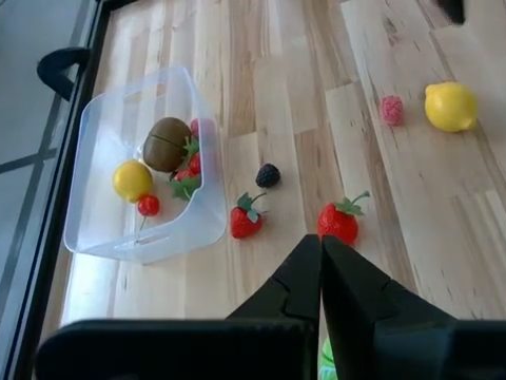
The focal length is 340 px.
To aim the arm at the pink berry located at (391, 109), jog it three inches right and one inch up.
Of the dark berry located at (269, 175) and the brown kiwi, the manipulator's fingertips sit nearer to the dark berry.
Counting only the direction the gripper points, the yellow lemon is ahead of the jaw tips by ten inches.
The camera sees the pink berry located at (391, 109) at a depth of thirteen inches.
